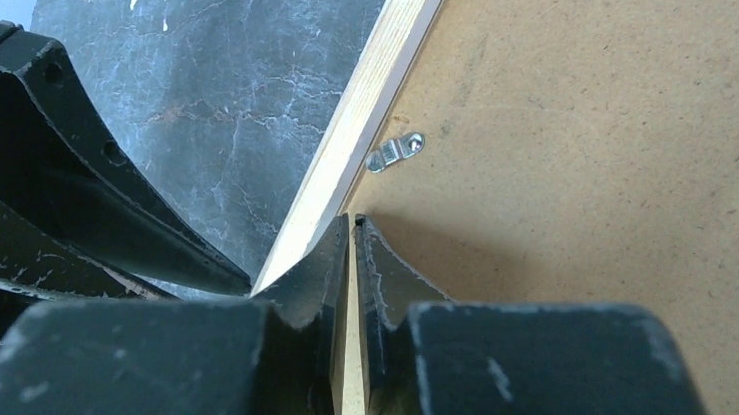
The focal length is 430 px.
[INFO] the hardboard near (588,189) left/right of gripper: right
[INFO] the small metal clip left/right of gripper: right
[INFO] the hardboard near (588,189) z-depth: 0.116 meters
